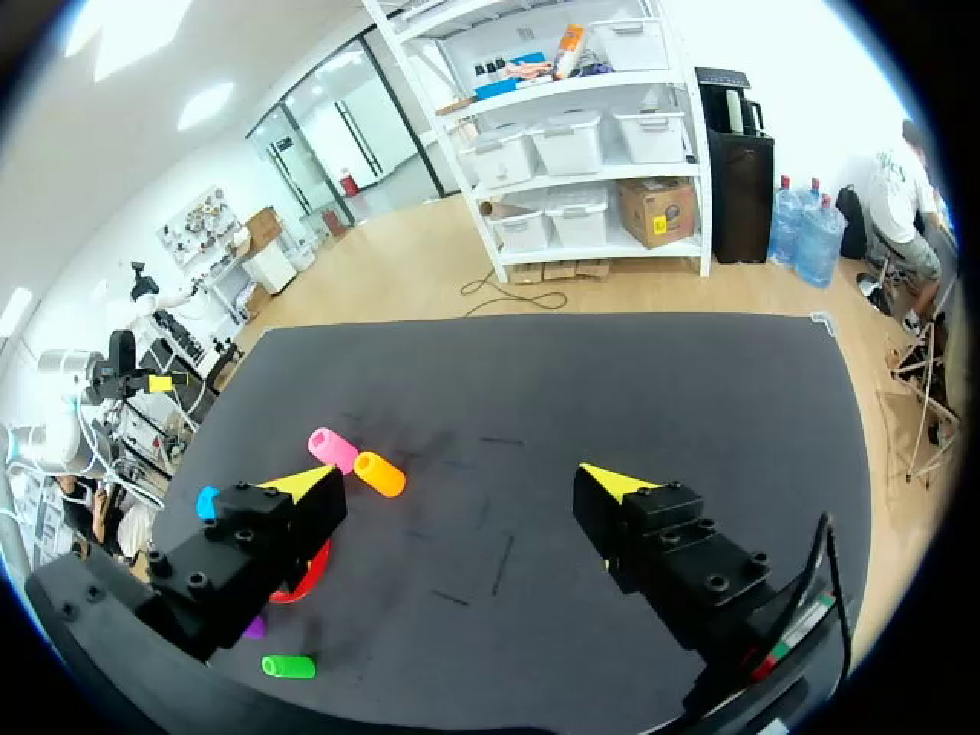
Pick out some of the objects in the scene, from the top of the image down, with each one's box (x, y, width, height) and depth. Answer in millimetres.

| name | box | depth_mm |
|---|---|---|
| white plastic bin | [611, 107, 73, 57] | 885 |
| white plastic bin | [527, 110, 76, 65] | 1004 |
| white plastic bin | [461, 122, 75, 66] | 1155 |
| white metal shelf | [472, 145, 228, 54] | 1033 |
| cardboard box | [617, 178, 80, 70] | 1121 |
| white plastic bin | [545, 184, 64, 64] | 1291 |
| white plastic bin | [488, 190, 65, 63] | 1464 |
| cardboard box | [245, 207, 37, 46] | 3195 |
| white metal shelf | [499, 222, 202, 43] | 1343 |
| cardboard box | [576, 259, 35, 21] | 1448 |
| cardboard box | [544, 260, 32, 20] | 1560 |
| cardboard box | [508, 263, 36, 22] | 1668 |
| cardboard box | [245, 283, 26, 37] | 3396 |
| pink plastic cup | [308, 427, 52, 48] | 326 |
| orange plastic cup | [354, 452, 53, 46] | 288 |

